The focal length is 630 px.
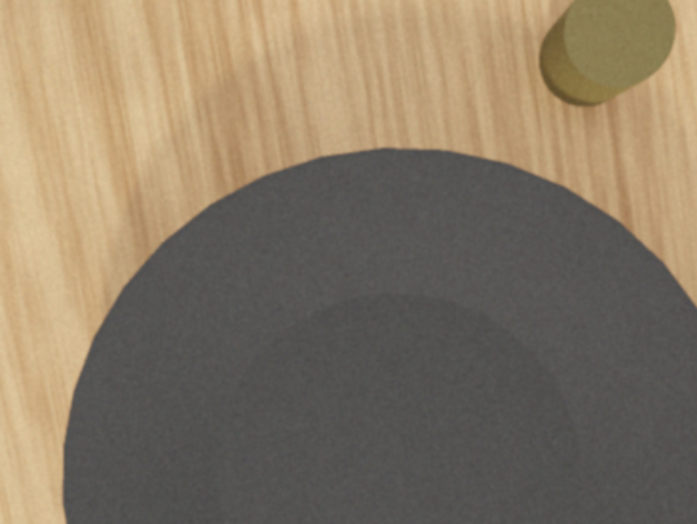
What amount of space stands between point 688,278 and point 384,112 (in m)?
0.136

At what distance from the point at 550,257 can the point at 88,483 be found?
7.70 inches

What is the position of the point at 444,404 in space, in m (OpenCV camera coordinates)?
(0.039, 0.057, 0.252)

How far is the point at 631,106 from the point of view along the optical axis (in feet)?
0.813

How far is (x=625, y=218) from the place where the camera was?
0.250 m

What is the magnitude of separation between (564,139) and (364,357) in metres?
0.116

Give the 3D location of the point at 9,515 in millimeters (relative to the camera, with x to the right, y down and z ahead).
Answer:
(-144, 108, 265)

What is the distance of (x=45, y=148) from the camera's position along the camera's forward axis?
0.258 meters

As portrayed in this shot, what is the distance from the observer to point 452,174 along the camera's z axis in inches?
9.05

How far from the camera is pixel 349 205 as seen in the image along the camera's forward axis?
0.236 meters

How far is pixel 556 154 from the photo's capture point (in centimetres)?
25.0

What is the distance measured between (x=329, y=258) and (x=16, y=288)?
13.1 centimetres

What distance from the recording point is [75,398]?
237 millimetres

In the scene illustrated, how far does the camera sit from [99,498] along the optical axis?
24.2cm

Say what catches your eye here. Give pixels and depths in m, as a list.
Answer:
- cylinder [607,40]: 0.215 m
- plate [406,420]: 0.252 m
